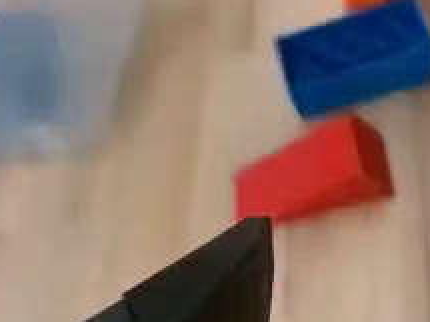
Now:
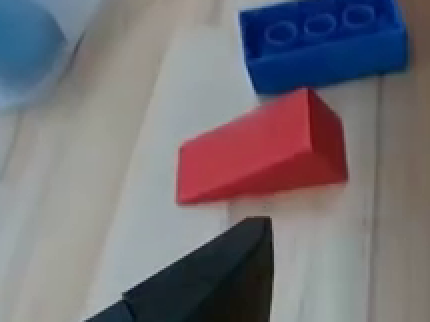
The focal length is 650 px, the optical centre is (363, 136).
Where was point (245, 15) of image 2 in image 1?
[281, 41]
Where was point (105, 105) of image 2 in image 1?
[156, 138]
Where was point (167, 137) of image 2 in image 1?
[220, 167]
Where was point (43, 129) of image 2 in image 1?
[102, 167]
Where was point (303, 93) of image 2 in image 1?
[345, 116]
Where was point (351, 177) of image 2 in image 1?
[397, 191]
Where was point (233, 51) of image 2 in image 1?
[271, 76]
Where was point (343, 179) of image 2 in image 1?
[390, 193]
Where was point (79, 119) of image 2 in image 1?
[134, 154]
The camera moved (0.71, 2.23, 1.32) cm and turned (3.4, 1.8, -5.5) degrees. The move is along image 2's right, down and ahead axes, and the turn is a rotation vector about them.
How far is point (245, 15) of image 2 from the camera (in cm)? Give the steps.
Match in image 1: (281, 41)
Lens distortion: small
Without the rotation = (281, 41) rotated by (-3.4, -1.8, 5.5) degrees = (268, 71)
Shift in y = 71 − 15 = 56 px
Pixels from centre = 71 − 136 = -65 px
Depth = (focal length × move down − pixels from centre × move ahead) / shift = (650 × 2.23 − (-65) × 1.32) / 56 = (1449.5 − (-85.8)) / 56 = 1535.3 / 56 = 27.4 cm
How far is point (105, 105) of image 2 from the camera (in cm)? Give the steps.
Match in image 1: (156, 138)
Lens distortion: small
Without the rotation = (156, 138) rotated by (-3.4, -1.8, 5.5) degrees = (132, 156)
Shift in y = 156 − 105 = 51 px
Pixels from centre = 156 − 136 = 20 px
Depth = (focal length × move down − pixels from centre × move ahead) / shift = (650 × 2.23 − 20 × 1.32) / 51 = (1449.5 − 26.4) / 51 = 1423.1 / 51 = 27.9 cm
